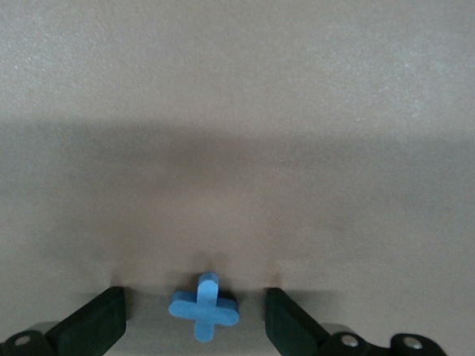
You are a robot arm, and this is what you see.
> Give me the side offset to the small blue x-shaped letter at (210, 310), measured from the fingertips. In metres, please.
0.007 m to the right
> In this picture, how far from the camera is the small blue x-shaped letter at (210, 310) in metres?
around 0.134 m
